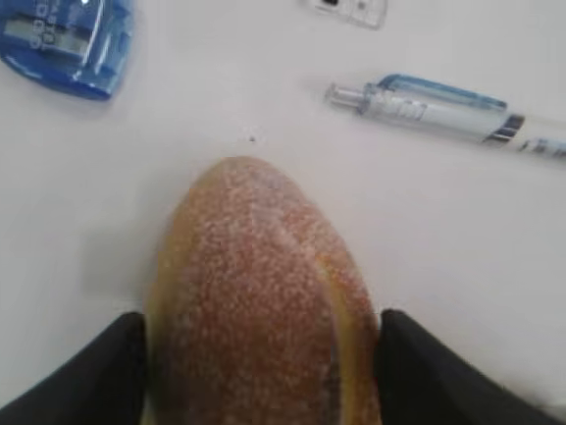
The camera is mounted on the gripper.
The off-center distance of the pen near (x=403, y=100) from the gripper centerline is 45 millimetres right.
Counting only the direction the gripper points, the pen near (x=403, y=100) is ahead of the jaw tips by 55 millimetres.
From the wrist cam's viewpoint, getting the tool on the pen near (x=403, y=100) means going up.
